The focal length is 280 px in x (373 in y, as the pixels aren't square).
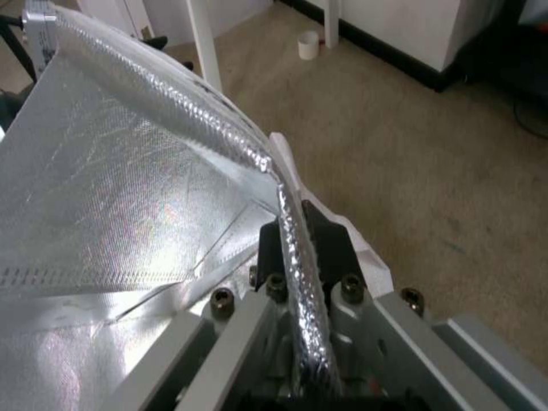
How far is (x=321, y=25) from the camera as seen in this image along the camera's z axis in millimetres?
1227

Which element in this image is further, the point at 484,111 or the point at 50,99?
the point at 484,111

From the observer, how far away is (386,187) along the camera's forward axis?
75.3 cm

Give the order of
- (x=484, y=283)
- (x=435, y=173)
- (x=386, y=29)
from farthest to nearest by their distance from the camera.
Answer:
(x=386, y=29) > (x=435, y=173) > (x=484, y=283)

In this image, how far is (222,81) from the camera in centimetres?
111.8

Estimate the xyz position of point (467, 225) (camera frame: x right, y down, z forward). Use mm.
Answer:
(468, 33, 669)

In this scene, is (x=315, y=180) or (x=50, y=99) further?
(x=315, y=180)

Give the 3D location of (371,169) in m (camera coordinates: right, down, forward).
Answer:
(0.277, -0.081, 0.791)

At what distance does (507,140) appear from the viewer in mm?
779

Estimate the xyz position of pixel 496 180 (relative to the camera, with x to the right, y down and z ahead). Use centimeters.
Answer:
(58.1, -5.2, 72.0)

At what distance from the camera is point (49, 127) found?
147 millimetres

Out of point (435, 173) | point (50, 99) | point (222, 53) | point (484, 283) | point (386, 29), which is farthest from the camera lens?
point (222, 53)

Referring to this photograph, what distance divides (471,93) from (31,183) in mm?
1100

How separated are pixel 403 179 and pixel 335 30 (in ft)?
1.962

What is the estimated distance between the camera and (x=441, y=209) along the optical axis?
0.699 m

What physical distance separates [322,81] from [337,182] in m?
0.387

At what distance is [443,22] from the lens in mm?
812

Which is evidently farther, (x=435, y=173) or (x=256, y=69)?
(x=256, y=69)

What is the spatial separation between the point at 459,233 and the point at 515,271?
0.117m

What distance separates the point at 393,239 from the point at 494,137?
0.419 metres

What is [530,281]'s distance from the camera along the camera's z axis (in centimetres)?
58.6

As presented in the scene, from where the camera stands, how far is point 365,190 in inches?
29.80
